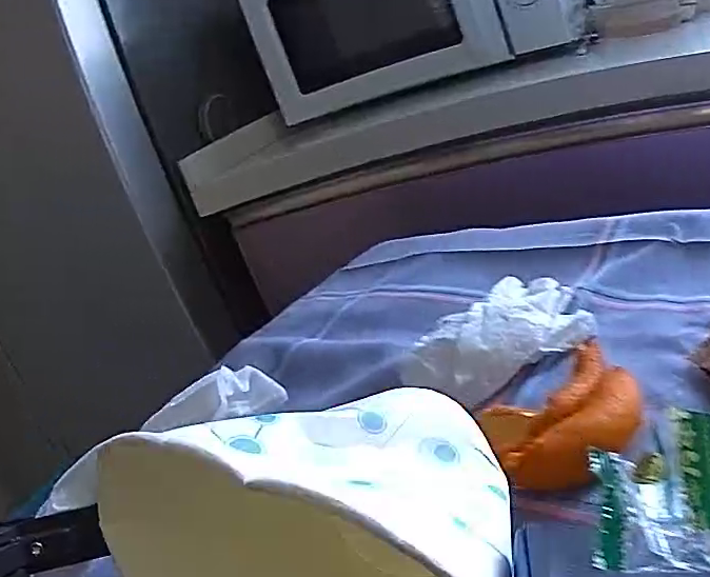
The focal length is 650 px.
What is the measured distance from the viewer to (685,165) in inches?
23.41

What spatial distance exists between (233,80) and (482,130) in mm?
508

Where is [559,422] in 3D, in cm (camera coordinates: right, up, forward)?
(8.0, -5.2, 24.1)

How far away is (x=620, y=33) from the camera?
33.24 inches

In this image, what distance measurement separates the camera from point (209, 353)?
87.9 centimetres

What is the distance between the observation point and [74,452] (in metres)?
1.18

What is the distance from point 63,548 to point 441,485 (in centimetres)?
15.6

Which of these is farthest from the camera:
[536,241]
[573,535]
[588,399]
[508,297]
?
[536,241]

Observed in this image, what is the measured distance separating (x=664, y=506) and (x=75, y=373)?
3.413ft

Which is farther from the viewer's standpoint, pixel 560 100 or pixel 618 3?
pixel 618 3

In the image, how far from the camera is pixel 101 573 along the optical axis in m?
0.29

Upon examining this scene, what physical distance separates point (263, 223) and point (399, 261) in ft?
1.28

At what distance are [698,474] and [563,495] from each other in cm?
5.7

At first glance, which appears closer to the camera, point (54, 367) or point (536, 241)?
point (536, 241)

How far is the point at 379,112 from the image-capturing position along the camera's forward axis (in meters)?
0.84

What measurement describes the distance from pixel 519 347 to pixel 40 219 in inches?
32.56

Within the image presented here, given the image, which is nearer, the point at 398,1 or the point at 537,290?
the point at 537,290

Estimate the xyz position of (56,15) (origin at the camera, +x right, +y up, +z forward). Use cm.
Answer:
(-39.7, 35.9, 71.9)

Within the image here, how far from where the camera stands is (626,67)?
582 mm

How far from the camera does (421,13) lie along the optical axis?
83.9 centimetres

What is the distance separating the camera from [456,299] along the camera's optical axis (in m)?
0.41

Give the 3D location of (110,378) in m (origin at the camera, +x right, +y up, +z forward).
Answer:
(-0.407, -0.133, 1.002)

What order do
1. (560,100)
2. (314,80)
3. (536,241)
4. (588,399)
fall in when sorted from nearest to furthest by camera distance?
(588,399), (536,241), (560,100), (314,80)
